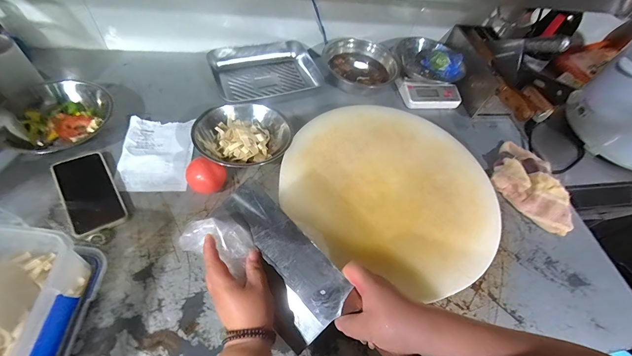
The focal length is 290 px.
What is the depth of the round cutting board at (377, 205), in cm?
56.8
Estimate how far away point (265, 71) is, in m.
0.720
